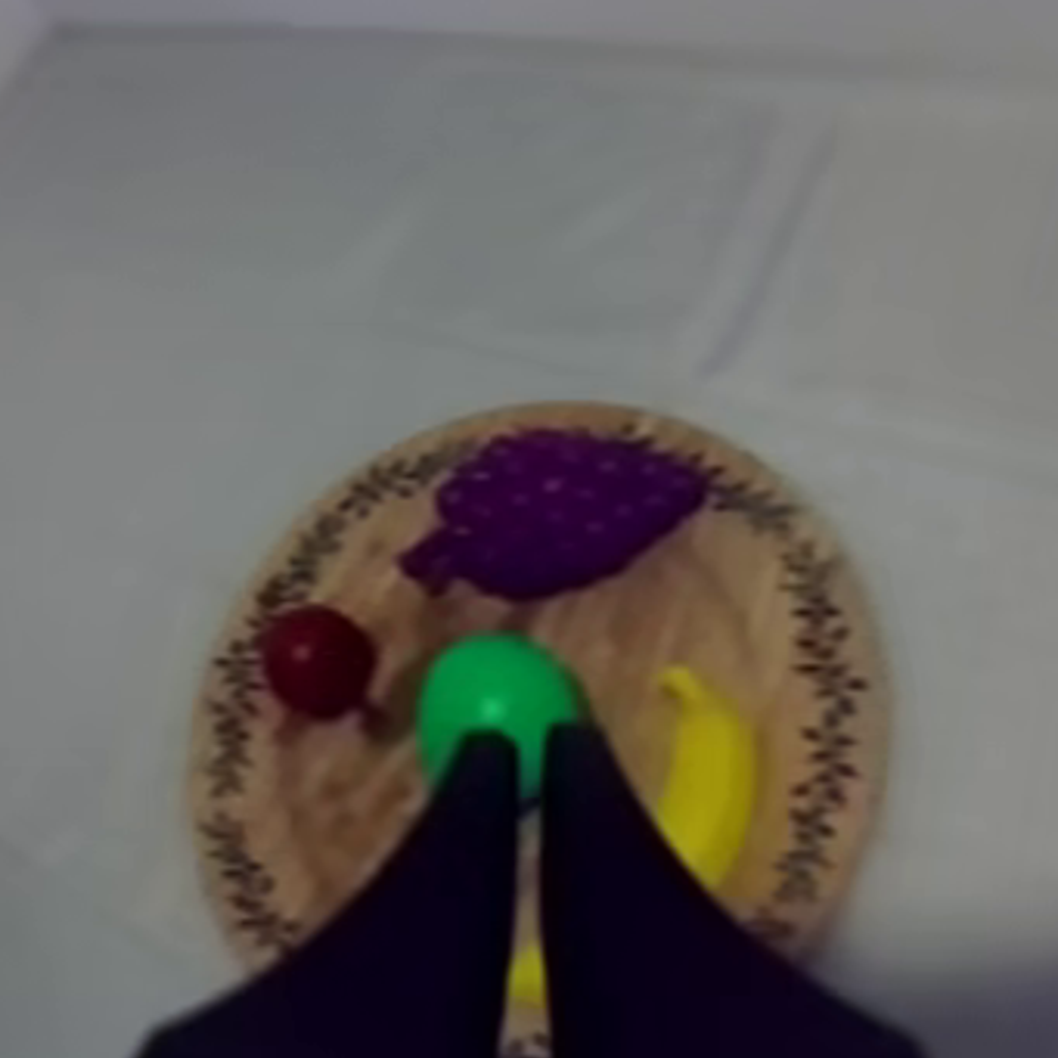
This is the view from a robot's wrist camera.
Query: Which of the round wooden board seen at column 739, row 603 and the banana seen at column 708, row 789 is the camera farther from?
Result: round wooden board
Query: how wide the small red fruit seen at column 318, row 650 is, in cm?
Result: 5.0
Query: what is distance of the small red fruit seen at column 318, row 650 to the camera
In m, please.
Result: 0.492
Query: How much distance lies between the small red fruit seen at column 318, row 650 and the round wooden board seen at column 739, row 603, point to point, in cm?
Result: 17.5
